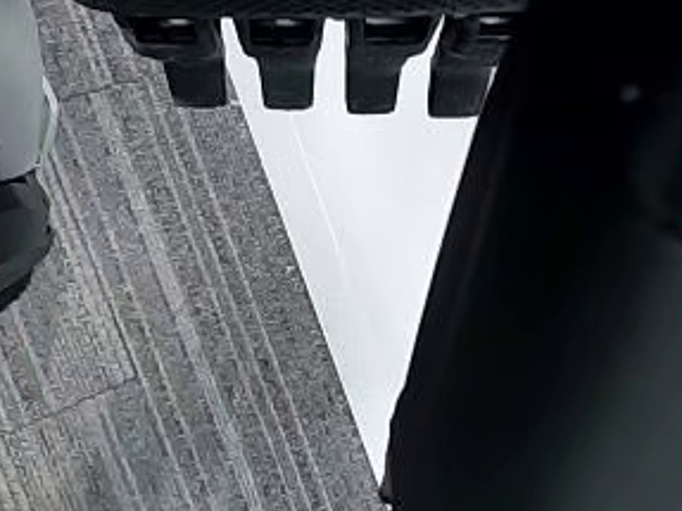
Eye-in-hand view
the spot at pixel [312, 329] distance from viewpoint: 0.582 m
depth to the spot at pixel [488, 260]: 0.048 m
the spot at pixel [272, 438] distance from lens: 0.568 m
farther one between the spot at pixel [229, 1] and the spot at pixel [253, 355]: the spot at pixel [253, 355]
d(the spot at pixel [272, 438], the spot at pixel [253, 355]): 0.068 m
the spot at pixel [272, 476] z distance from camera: 0.567 m
